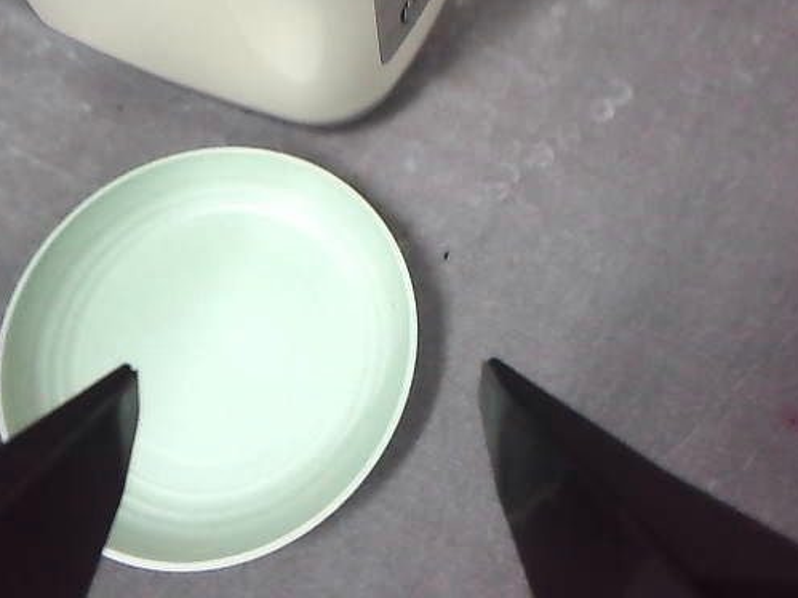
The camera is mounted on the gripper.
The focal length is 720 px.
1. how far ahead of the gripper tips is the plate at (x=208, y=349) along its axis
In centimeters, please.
20.0 centimeters.
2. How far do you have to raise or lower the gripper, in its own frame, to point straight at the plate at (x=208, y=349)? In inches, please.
Down: 4.6 inches.
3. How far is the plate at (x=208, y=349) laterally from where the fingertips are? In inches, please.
Left: 1.9 inches.
